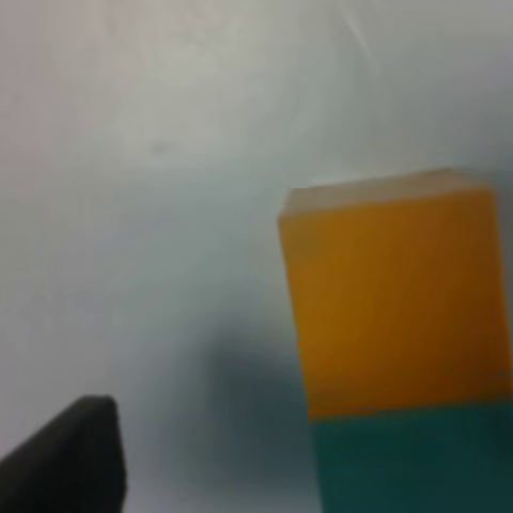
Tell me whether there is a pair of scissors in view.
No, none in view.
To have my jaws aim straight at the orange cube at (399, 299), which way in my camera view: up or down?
Up
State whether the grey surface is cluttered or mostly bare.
Mostly bare.
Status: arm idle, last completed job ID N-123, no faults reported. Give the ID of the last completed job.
The last completed job ID is N-123.
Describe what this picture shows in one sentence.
A blurry close-up shows an orange block against a teal block over a shiny grey surface, with a dark rounded shape at the lower left.
